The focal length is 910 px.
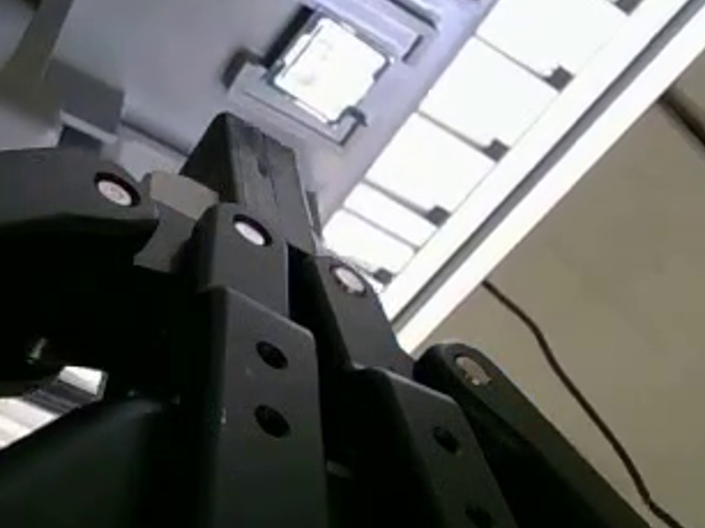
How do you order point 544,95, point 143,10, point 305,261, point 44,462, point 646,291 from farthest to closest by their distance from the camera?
1. point 646,291
2. point 544,95
3. point 143,10
4. point 305,261
5. point 44,462

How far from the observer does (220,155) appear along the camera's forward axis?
0.485 feet

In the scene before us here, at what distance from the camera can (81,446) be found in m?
0.077

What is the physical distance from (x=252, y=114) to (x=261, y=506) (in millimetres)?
308

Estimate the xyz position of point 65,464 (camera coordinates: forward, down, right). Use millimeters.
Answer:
(74, 17, -24)

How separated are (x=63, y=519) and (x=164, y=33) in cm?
29.9

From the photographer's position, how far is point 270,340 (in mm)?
95

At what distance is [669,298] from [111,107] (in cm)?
137.2

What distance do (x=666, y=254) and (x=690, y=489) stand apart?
22.97 inches

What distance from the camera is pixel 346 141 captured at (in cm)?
37.3

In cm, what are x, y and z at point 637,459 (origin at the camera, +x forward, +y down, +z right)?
(180.0, 35.6, 51.2)

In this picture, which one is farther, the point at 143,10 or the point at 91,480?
the point at 143,10

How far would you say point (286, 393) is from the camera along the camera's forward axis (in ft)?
0.289

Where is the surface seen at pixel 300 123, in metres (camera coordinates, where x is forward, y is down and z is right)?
(0.366, -0.057, -0.021)

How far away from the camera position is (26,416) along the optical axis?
45.8 cm

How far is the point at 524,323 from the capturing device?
154.8cm

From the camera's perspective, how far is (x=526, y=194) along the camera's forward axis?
0.418m

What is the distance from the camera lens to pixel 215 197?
0.134m

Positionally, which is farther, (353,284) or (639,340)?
(639,340)

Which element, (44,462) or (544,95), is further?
(544,95)

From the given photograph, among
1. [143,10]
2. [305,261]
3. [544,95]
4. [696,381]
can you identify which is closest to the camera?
[305,261]

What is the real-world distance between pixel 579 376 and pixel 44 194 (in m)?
1.619
